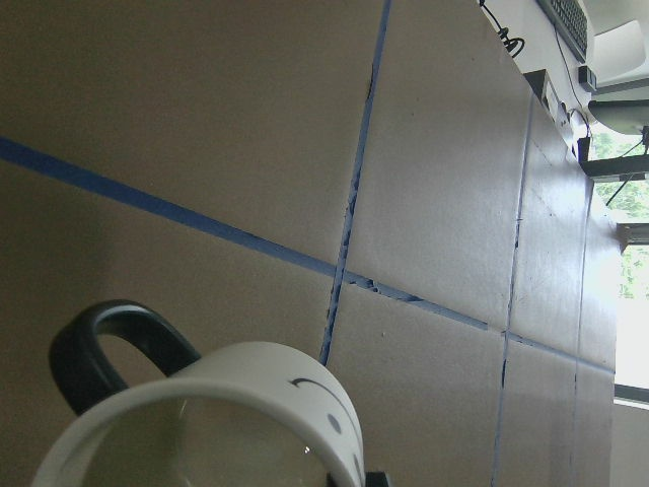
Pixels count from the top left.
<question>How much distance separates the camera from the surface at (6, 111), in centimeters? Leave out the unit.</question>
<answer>22.0</answer>
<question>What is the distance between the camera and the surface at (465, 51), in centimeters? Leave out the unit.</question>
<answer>58.6</answer>
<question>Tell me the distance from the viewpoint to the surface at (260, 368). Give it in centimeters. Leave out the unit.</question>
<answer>14.6</answer>
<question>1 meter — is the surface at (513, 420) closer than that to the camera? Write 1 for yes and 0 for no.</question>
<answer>1</answer>
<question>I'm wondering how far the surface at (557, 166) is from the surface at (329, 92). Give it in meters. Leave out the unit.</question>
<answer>0.646</answer>
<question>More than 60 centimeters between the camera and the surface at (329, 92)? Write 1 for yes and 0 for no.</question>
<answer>0</answer>
